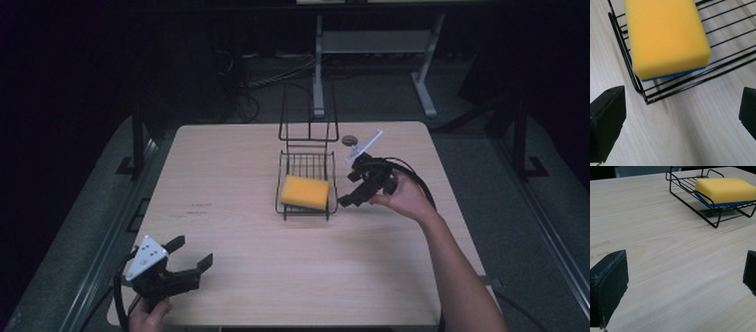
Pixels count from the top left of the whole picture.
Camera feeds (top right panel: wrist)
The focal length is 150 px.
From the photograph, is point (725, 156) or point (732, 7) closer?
point (725, 156)

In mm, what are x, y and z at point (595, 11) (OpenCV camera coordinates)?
(-125, -115, 236)

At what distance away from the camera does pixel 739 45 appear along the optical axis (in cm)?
20.7

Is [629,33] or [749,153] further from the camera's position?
[749,153]

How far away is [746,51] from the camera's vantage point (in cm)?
20.4

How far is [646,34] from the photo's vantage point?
137 millimetres

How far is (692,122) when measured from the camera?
0.587 feet

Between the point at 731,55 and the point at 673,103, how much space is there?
0.10 meters

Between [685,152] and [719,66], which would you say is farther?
[719,66]

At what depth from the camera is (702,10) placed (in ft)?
0.74

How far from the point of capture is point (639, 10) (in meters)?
0.15

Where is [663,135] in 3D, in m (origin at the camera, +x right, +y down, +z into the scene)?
(-0.011, 0.062, 0.175)

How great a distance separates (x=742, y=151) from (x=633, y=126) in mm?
127

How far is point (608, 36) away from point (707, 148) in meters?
0.20

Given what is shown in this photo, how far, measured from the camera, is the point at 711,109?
183 millimetres

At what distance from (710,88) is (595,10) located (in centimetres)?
21.6

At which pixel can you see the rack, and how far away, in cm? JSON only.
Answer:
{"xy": [743, 52], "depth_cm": 20.4}

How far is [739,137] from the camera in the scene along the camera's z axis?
172 mm

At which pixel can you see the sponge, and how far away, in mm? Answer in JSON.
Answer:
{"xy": [667, 37], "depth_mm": 136}
